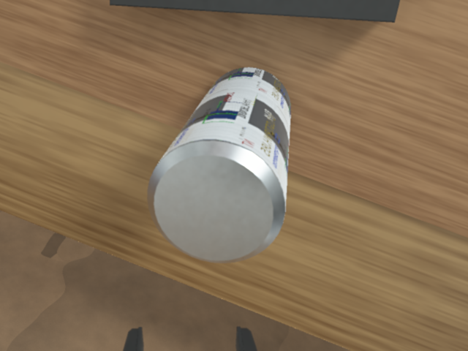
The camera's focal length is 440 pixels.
The horizontal and vertical correction to target the can is 1.4 centimetres to the right and 1.3 centimetres up.
The horizontal and vertical correction to target the spot at pixel 47,41 is 9.3 centimetres to the left and 1.7 centimetres up.
The horizontal and vertical correction to target the spot at pixel 457,8 is 14.1 centimetres to the right and 4.8 centimetres up.
The off-center distance of the spot at pixel 466,333 from the gripper centerline is 20.1 centimetres to the right.
The remaining forward travel before the fingers are even with the can is 6.1 centimetres.
